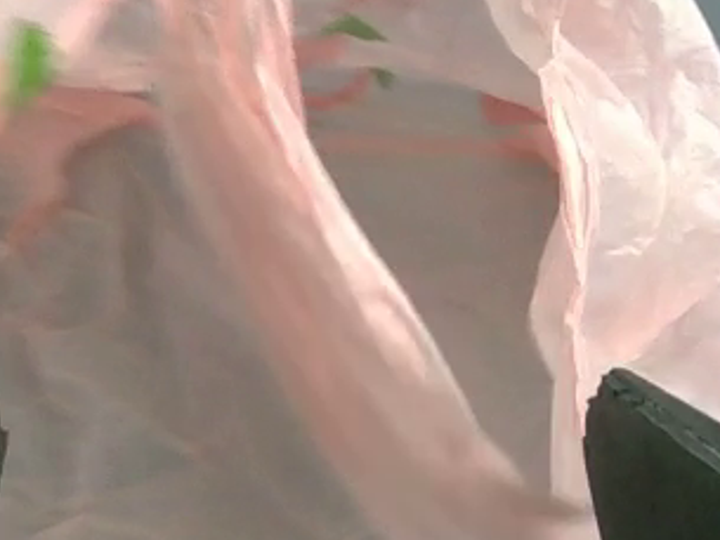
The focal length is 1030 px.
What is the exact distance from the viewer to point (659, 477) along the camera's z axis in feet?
0.397

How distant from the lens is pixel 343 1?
0.260 metres

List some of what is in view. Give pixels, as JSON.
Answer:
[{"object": "bag", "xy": [246, 274]}]

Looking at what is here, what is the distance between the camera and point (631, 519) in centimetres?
13.1

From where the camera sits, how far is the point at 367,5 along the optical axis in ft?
0.868
